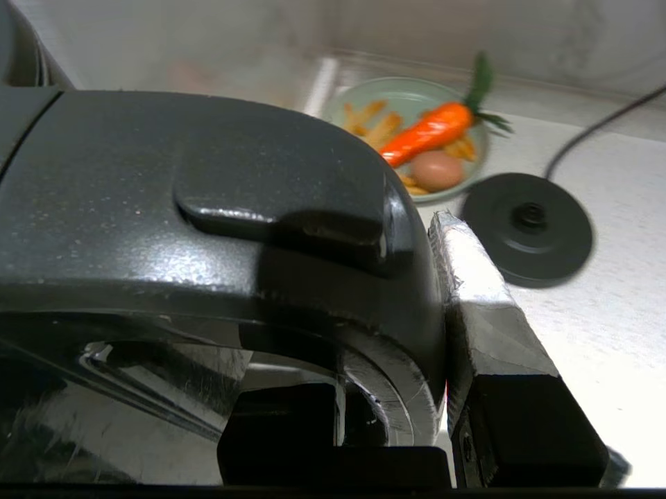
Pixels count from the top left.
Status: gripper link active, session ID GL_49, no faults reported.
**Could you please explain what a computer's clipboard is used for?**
It temporarily stores copied or cut content so that it can be pasted elsewhere.

**Farther one, the spot at pixel (x=500, y=458) or the spot at pixel (x=647, y=137)?**
spot at pixel (x=647, y=137)

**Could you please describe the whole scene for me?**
A gripper with silvery, tape-like covering on a finger is at the dark handle of a kettle in the foreground. Behind it, on a pale speckled counter, are a round black base with a cord and a green plate holding a carrot, a brown egg and some fry-shaped pieces.

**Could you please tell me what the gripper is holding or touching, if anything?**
A dark kettle's handle

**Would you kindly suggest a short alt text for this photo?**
Robot gripper at work on a kitchen counter

**Judging by depth only, is the white speckled counter at (x=635, y=333) nearer to the viewer than the spot at pixel (x=484, y=129)?**
Yes.

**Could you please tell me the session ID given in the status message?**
The session ID is GL_49.

